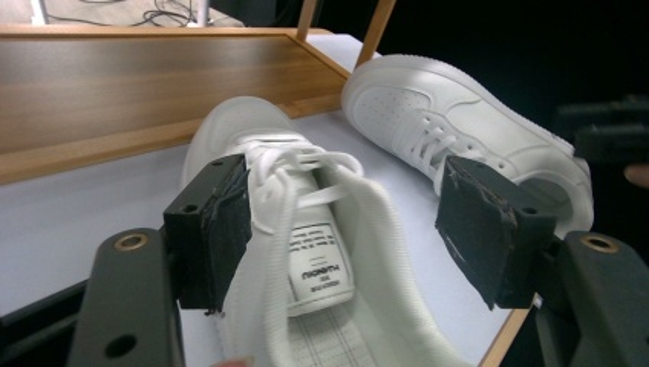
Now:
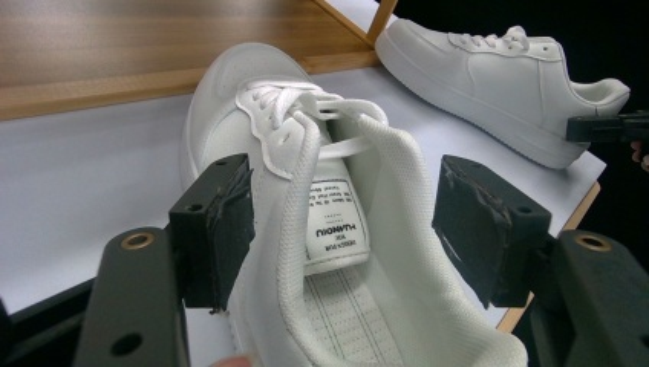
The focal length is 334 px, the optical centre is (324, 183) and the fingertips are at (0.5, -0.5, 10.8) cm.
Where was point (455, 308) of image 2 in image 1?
[429, 341]
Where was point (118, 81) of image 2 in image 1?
[120, 137]
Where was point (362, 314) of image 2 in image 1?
[349, 350]
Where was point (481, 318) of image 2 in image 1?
[452, 351]
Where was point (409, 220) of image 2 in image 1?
[384, 262]
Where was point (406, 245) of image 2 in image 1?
[384, 283]
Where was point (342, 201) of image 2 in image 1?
[325, 243]
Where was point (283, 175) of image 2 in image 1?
[267, 229]
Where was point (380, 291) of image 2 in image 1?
[366, 326]
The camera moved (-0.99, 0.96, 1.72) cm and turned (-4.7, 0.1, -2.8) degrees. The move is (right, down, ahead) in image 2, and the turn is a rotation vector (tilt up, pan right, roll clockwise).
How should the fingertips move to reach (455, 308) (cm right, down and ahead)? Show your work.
Match in image 1: (429, 341)
Lens distortion: small
Without the rotation = (429, 341) rotated by (4.7, -0.1, 2.8) degrees = (418, 313)
Disparity in x = 418 - 455 = -37 px
Pixels from centre = 418 - 324 = 94 px
Depth = (focal length * move right - pixels from centre * move ahead) / disparity = (334 * (-0.99) - 94 * 1.72) / (-37) = (-330.66 - 161.68) / (-37) = -492.34 / (-37) = 13.3 cm
Right of the camera = (x - centre x) * depth / focal length = (455 - 324) * 13.3 / 334 = 5.2 cm
Down from the camera = (y - centre y) * depth / focal length = (308 - 183) * 13.3 / 334 = 5.0 cm
Offset = (right, down, depth) - fingertips = (5.2, 5.0, 13.3) - (0.5, -0.5, 10.8) = (4.7, 5.5, 2.5) cm
Between the fingers? no
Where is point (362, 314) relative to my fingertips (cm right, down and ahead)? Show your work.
Match in image 1: (349, 350)
Lens distortion: small
Without the rotation = (349, 350) rotated by (4.7, -0.1, 2.8) degrees = (340, 318)
Disparity in x = 340 - 362 = -22 px
Pixels from centre = 340 - 324 = 16 px
Depth = (focal length * move right - pixels from centre * move ahead) / disparity = (334 * (-0.99) - 16 * 1.72) / (-22) = (-330.66 - 27.52) / (-22) = -358.18 / (-22) = 16.3 cm
Right of the camera = (x - centre x) * depth / focal length = (362 - 324) * 16.3 / 334 = 1.9 cm
Down from the camera = (y - centre y) * depth / focal length = (314 - 183) * 16.3 / 334 = 6.4 cm
Offset = (right, down, depth) - fingertips = (1.9, 6.4, 16.3) - (0.5, -0.5, 10.8) = (1.4, 6.9, 5.5) cm
Between the fingers? no
